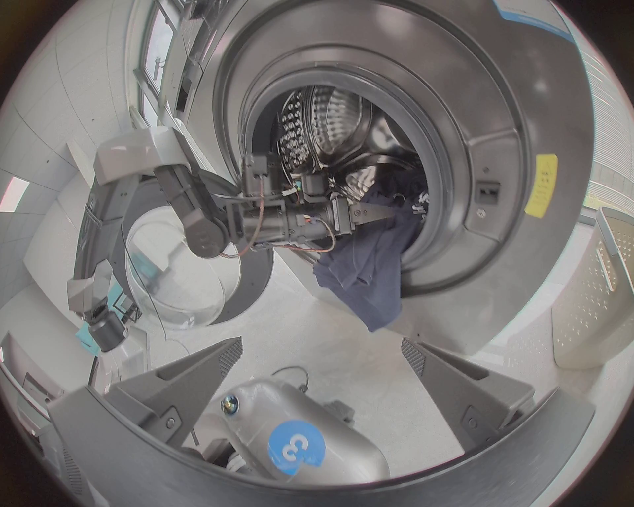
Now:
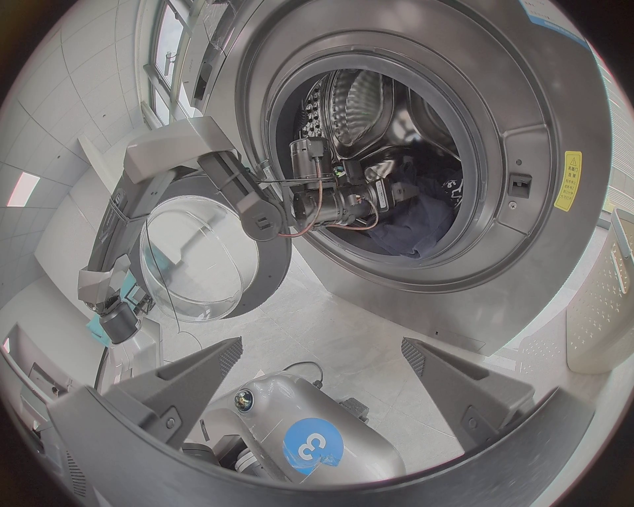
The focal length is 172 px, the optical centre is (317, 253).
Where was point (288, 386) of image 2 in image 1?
[273, 391]
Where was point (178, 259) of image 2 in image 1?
[166, 266]
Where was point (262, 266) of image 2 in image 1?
[244, 274]
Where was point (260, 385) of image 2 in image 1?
[245, 389]
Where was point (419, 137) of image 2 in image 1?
[398, 144]
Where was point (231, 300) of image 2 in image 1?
[214, 308]
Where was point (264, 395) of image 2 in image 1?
[249, 399]
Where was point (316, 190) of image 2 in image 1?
moved
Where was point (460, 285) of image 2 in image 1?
[435, 289]
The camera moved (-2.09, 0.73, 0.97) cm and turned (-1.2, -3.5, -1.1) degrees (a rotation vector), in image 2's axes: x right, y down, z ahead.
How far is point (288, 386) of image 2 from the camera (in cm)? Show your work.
In image 1: (273, 391)
Lens distortion: too large to triangulate
Depth ≈ 28.4 cm
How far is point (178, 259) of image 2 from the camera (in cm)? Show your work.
In image 1: (166, 266)
Lens distortion: too large to triangulate
Depth ≈ 30.5 cm
